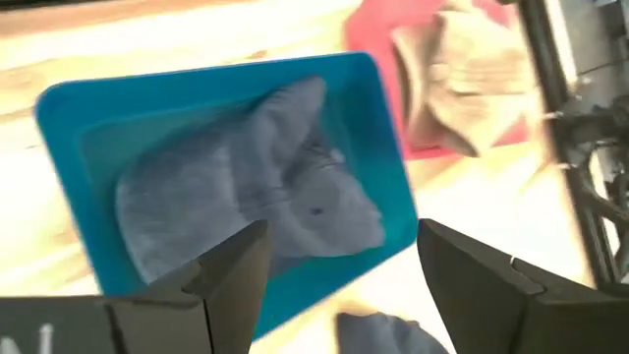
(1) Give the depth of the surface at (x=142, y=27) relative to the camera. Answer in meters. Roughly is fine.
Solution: ~0.24 m
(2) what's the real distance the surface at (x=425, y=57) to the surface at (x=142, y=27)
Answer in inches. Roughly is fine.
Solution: ~10 in
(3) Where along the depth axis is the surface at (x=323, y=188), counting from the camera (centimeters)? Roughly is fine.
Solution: ~28 cm
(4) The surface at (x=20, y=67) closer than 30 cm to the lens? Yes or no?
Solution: Yes
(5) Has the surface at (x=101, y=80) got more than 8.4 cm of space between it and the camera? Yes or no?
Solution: Yes
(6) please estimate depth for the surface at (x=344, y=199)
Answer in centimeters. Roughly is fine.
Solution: ~28 cm
